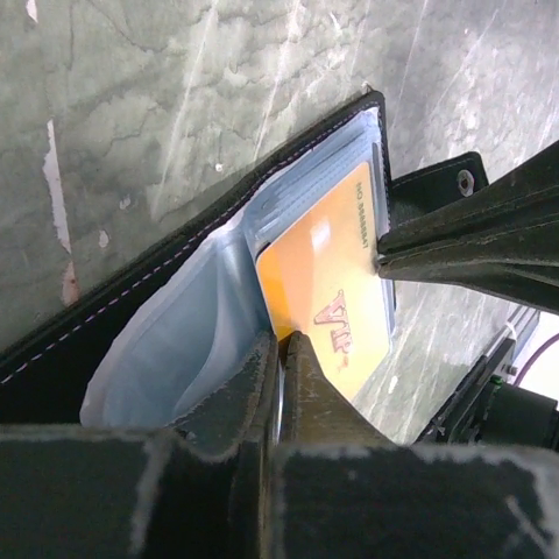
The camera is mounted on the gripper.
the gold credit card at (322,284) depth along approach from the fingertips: 14 millimeters
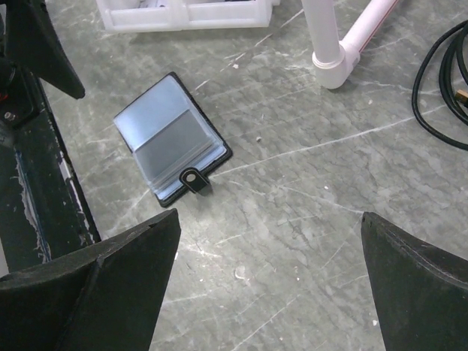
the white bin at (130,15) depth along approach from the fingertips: 366 millimeters
